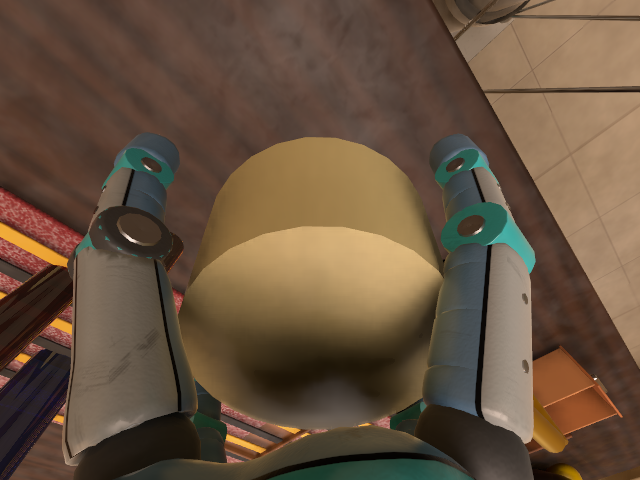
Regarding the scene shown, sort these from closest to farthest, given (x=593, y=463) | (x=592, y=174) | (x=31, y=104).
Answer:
1. (x=31, y=104)
2. (x=593, y=463)
3. (x=592, y=174)

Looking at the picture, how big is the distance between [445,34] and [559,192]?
136.8 cm

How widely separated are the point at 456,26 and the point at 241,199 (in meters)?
0.72

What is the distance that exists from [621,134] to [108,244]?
1735 mm

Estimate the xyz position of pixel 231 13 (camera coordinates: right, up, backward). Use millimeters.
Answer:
(-85, 218, -263)

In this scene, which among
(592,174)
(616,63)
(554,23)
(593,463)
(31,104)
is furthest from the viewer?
(592,174)

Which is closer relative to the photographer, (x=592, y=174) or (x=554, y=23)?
(x=554, y=23)

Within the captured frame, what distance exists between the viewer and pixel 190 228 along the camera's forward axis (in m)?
0.38

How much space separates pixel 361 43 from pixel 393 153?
121 mm

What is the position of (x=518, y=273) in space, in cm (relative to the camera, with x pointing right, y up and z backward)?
(3.8, -0.6, -5.3)

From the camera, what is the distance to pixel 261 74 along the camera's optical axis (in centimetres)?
29.0

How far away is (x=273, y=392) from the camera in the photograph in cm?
6.9

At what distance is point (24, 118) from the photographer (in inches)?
11.76

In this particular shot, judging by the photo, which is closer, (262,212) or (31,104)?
(262,212)

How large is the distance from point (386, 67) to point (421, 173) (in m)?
0.13

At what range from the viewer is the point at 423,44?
28.4cm

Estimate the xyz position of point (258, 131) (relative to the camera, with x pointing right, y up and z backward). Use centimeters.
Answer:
(-7.1, 12.6, -31.8)

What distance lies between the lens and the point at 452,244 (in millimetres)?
63

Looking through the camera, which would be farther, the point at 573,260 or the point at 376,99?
the point at 573,260

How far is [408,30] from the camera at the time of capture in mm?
277

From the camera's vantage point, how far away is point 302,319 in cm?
5.7

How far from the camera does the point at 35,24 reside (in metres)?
0.26

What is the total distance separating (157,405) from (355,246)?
0.04 m
